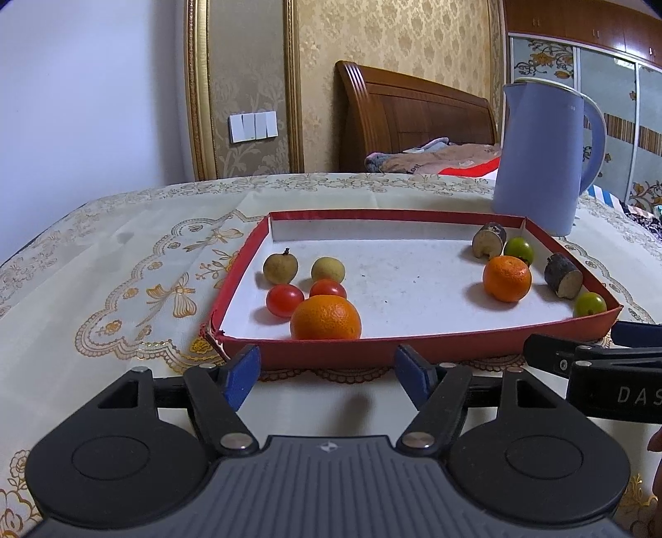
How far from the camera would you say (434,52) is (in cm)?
145.3

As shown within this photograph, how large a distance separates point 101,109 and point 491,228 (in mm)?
964

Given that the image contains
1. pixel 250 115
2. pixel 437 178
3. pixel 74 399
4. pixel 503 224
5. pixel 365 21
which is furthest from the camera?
pixel 365 21

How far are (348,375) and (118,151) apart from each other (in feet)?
2.986

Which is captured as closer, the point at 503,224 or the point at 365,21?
the point at 503,224

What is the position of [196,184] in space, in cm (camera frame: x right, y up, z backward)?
(-28.3, 19.4, -60.6)

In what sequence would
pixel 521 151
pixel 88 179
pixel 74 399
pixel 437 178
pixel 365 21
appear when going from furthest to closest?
1. pixel 365 21
2. pixel 88 179
3. pixel 437 178
4. pixel 521 151
5. pixel 74 399

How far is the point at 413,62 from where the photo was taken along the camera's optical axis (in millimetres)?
1367

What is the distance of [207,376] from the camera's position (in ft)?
0.293

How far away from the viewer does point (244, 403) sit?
0.165 meters

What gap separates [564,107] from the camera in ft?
0.954

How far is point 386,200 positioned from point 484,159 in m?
1.222

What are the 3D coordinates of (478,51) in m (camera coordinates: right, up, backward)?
(1.228, 1.825, -1.806)

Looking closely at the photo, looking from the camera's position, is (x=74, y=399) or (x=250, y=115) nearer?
(x=74, y=399)

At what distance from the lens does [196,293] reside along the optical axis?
0.257 m

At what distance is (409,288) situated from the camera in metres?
0.261

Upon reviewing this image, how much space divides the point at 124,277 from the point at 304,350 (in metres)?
0.244

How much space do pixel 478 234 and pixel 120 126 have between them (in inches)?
36.61

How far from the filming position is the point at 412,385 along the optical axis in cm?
10.8

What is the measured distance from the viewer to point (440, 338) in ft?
0.543

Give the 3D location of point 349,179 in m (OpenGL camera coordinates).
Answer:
(0.042, 0.184, -0.579)

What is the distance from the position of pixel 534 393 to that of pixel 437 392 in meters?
0.032

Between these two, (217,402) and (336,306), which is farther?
(336,306)
